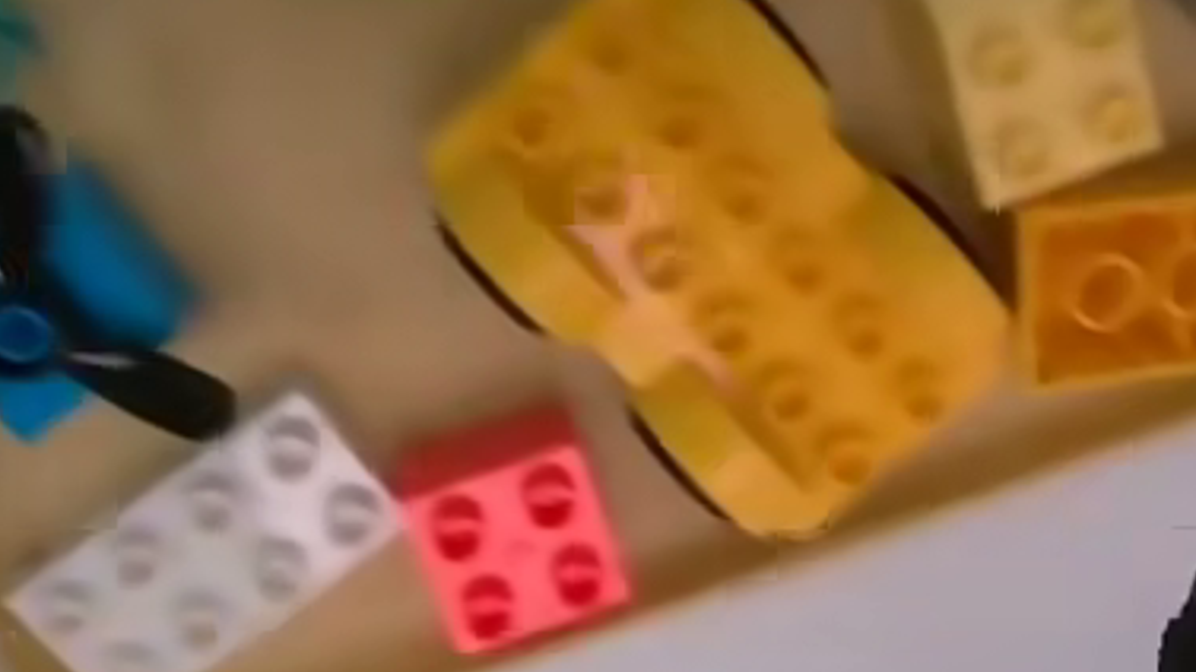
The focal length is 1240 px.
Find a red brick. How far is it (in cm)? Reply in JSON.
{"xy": [518, 534], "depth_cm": 20.9}
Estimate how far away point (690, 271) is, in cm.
19.8
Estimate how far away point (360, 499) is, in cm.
21.4
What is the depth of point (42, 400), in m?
0.191
